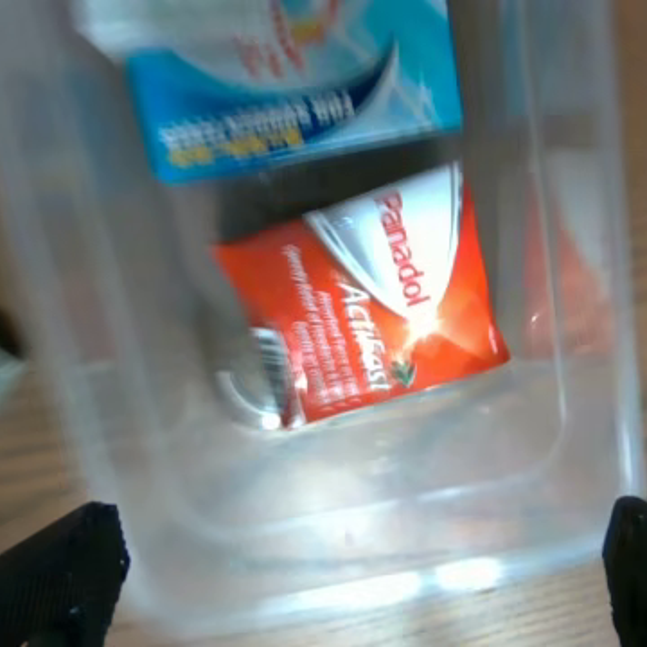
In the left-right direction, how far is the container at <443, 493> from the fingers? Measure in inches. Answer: Right 1.6 inches.
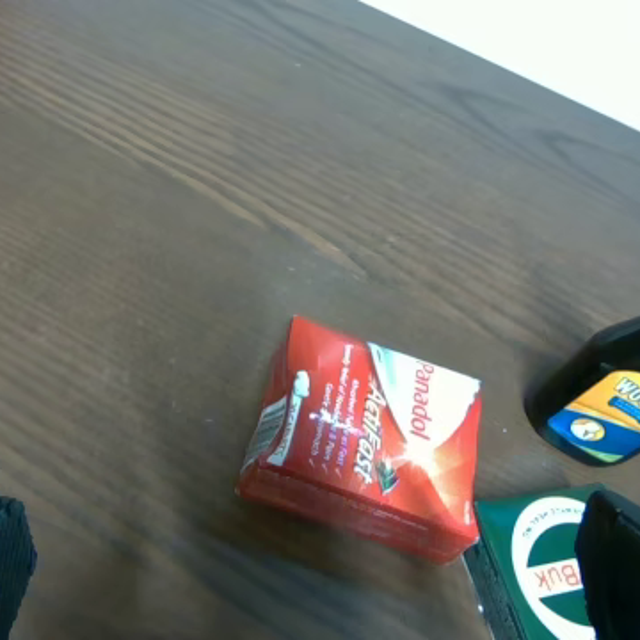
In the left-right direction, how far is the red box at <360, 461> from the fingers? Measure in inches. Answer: Right 1.0 inches.
